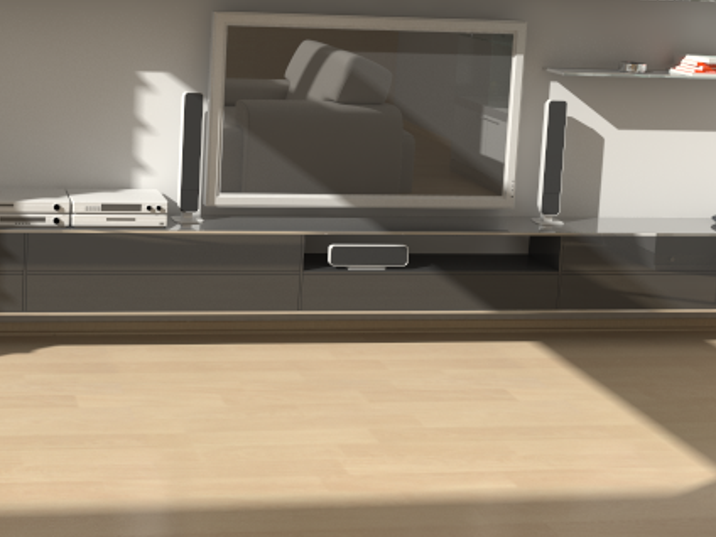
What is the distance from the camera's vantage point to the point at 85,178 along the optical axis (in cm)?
553

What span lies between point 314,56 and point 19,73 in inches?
43.5

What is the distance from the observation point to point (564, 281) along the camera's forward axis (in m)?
5.85

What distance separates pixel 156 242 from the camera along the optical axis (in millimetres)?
5357

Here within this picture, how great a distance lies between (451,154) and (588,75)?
60 centimetres

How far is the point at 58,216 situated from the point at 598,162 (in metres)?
2.20

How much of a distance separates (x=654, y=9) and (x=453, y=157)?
3.35 feet

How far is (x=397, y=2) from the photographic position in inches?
225

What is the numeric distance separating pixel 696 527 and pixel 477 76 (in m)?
2.13

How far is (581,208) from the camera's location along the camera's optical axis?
613 cm

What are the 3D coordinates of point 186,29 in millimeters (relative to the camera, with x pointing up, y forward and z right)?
(889, 5510, -635)

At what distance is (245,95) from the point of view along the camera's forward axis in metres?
5.54

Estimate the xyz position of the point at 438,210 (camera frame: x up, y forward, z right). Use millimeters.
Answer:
(232, 5960, 311)

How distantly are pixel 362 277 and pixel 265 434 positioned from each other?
3.49 ft

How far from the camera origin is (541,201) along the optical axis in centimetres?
594

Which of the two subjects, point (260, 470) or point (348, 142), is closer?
point (260, 470)

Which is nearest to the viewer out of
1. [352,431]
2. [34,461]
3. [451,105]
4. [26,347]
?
[34,461]

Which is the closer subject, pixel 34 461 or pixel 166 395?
pixel 34 461

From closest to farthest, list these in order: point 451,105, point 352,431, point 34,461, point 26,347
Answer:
point 34,461, point 352,431, point 26,347, point 451,105

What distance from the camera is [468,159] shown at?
585 centimetres

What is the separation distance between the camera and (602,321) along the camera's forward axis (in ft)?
20.5

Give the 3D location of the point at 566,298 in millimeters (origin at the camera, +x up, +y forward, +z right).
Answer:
(-105, 5865, 785)

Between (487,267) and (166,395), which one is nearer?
(166,395)
